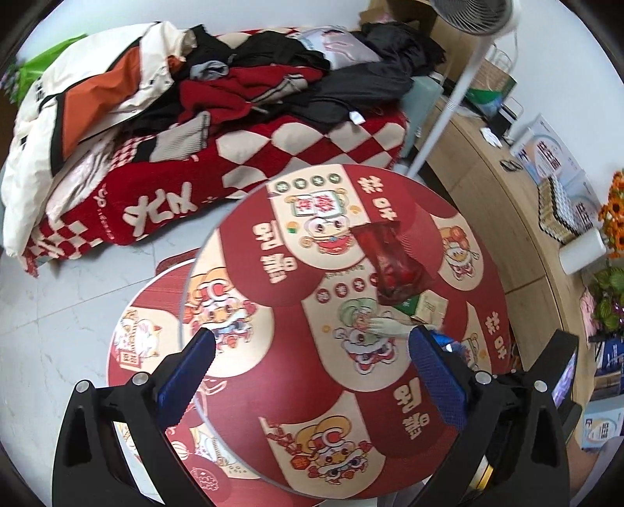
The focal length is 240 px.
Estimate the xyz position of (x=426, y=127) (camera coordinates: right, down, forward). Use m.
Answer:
(0.451, -0.514, 0.755)

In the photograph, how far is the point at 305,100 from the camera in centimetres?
59.0

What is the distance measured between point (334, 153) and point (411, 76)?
42.7 centimetres

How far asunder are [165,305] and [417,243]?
0.45 meters

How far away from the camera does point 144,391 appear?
0.06 m

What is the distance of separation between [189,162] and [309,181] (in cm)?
38.0

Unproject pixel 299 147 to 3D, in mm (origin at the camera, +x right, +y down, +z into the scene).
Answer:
(-33, -338, 673)

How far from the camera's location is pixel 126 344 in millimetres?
304

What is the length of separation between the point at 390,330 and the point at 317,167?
30.6 centimetres

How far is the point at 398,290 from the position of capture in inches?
12.71

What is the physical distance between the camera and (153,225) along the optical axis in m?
0.67

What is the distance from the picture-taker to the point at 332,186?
0.41m

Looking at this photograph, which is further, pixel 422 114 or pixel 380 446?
pixel 422 114

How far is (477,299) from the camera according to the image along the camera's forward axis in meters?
0.37

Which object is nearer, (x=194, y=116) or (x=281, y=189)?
(x=281, y=189)

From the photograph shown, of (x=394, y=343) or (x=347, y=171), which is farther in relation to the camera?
(x=347, y=171)

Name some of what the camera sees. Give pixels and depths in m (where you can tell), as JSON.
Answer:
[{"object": "red wrapper", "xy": [394, 263], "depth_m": 0.324}, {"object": "red checked blanket", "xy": [273, 156], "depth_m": 0.663}, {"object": "white fan pole", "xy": [441, 121], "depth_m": 0.652}, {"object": "table", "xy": [312, 281], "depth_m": 0.339}, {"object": "blue bag", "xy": [449, 345]}, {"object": "wooden counter", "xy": [507, 218], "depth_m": 0.569}]

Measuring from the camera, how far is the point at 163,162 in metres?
0.52
